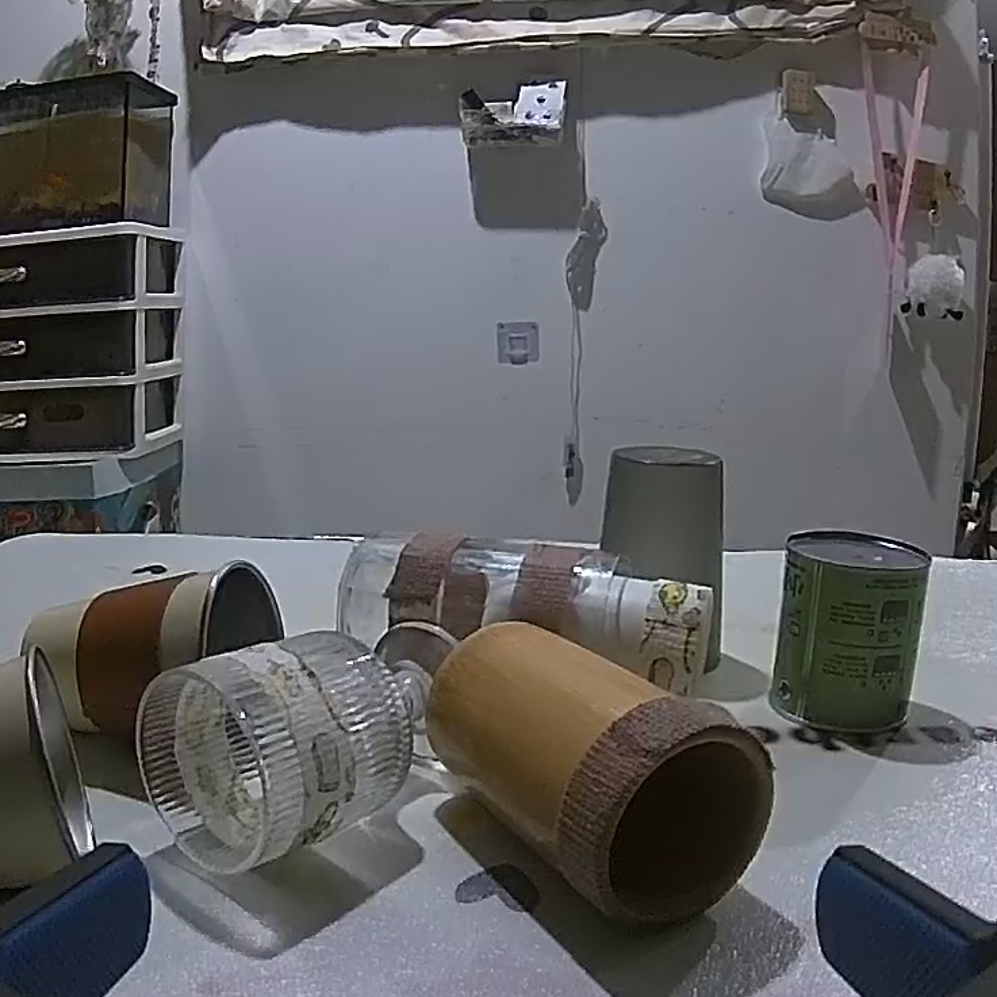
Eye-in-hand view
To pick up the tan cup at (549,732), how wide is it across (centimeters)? 6.5 cm.
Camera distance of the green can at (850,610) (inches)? 17.7 in.
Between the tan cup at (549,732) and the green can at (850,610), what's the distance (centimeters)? 19.7 cm.
